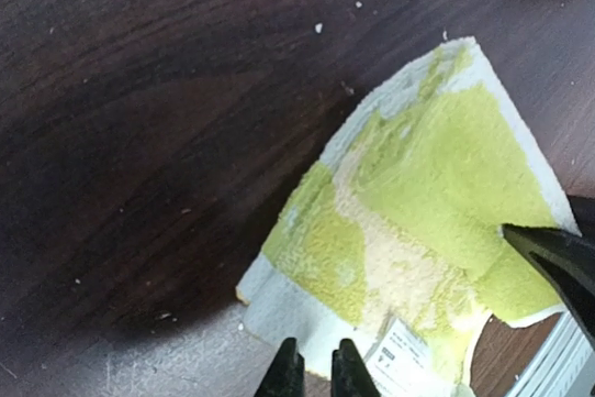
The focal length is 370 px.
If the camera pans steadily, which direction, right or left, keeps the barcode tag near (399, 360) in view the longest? Right
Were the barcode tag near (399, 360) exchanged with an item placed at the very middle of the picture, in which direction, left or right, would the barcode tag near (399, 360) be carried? Left
